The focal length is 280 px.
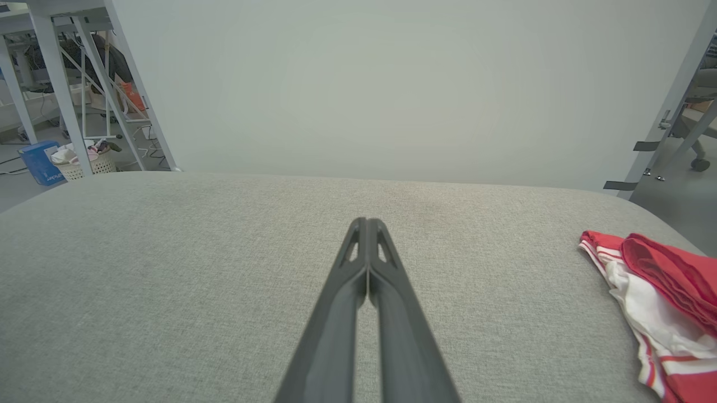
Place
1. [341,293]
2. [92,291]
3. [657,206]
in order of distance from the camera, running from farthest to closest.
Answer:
[657,206]
[92,291]
[341,293]

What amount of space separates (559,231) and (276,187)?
1.307 feet

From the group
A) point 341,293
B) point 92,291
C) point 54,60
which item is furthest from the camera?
point 54,60

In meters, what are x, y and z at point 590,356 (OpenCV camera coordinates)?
(0.178, 0.119, 0.201)

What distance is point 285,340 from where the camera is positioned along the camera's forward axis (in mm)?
222

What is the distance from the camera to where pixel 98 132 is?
2.075 m

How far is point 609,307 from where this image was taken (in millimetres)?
237

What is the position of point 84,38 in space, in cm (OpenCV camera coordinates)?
(-118.0, -70.2, 112.6)

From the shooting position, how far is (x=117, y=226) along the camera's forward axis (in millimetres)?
363

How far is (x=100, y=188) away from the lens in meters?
0.477

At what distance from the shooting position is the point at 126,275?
28.5 cm

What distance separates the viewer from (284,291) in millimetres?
260

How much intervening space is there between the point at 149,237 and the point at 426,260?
33.6 centimetres

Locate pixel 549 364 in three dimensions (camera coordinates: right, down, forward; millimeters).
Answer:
(142, 122, 198)

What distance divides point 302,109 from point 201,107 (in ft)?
0.916

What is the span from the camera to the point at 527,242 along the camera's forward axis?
31.3 cm

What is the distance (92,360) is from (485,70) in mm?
679

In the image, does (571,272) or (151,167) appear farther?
(151,167)

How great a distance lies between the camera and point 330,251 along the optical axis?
0.305 meters

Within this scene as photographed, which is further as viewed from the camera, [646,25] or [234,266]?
[646,25]

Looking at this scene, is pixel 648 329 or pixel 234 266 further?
pixel 234 266

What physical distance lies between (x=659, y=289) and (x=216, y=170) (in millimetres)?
912

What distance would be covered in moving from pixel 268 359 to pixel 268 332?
0.022 m
